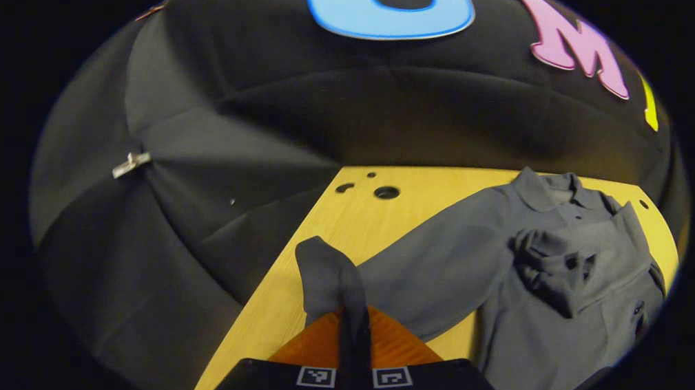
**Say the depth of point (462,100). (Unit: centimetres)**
34.4

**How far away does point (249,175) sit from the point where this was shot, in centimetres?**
50.8

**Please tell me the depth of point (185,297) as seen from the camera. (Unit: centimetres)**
39.2

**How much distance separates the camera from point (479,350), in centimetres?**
13.4

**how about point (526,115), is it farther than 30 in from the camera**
Nope.

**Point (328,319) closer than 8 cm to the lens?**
Nope.

